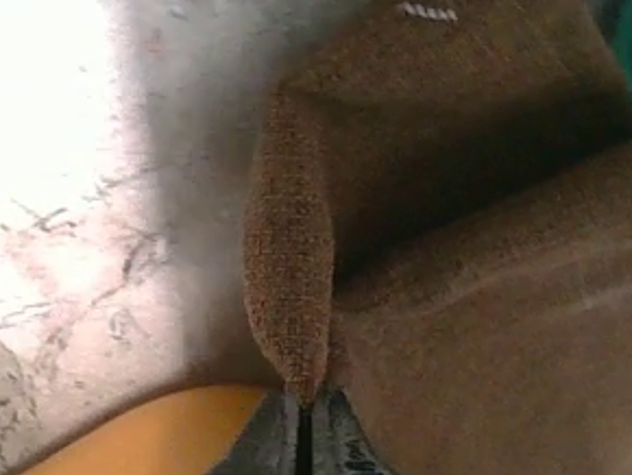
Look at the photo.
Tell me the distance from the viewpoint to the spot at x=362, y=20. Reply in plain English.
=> The camera's distance to the spot at x=362, y=20 comes out to 148 mm.
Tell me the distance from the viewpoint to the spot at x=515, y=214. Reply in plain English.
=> The camera's distance to the spot at x=515, y=214 comes out to 164 mm.
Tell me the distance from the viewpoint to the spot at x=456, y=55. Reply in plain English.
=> The camera's distance to the spot at x=456, y=55 comes out to 152 mm.
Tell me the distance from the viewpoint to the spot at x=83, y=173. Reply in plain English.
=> The camera's distance to the spot at x=83, y=173 comes out to 151 mm.
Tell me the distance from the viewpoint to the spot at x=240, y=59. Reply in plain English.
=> The camera's distance to the spot at x=240, y=59 comes out to 148 mm.
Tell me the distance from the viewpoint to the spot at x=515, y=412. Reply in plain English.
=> The camera's distance to the spot at x=515, y=412 comes out to 256 mm.
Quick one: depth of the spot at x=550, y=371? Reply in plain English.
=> Looking through the camera, the spot at x=550, y=371 is about 252 mm away.
